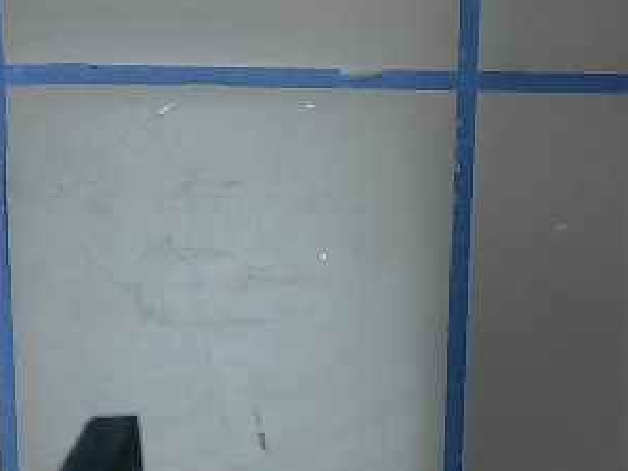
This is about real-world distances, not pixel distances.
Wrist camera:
point (318, 404)–point (137, 316) distance ... 11 centimeters
point (507, 463)–point (11, 181) distance ... 30 centimeters
point (582, 217) z-depth ... 50 centimeters
point (341, 417) camera depth ... 53 centimeters
depth of point (11, 181) ... 52 centimeters
